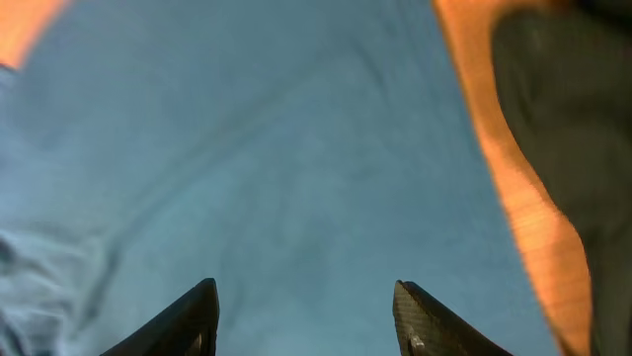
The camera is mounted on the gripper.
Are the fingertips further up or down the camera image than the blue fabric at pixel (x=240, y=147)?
Down.
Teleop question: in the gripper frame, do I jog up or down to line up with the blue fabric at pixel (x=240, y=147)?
Down.
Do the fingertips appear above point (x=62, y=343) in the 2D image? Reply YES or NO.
YES.
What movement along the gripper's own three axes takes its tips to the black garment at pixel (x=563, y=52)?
Right 138 mm; up 61 mm; forward 118 mm.
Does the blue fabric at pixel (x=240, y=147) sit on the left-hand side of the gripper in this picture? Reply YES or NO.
YES.
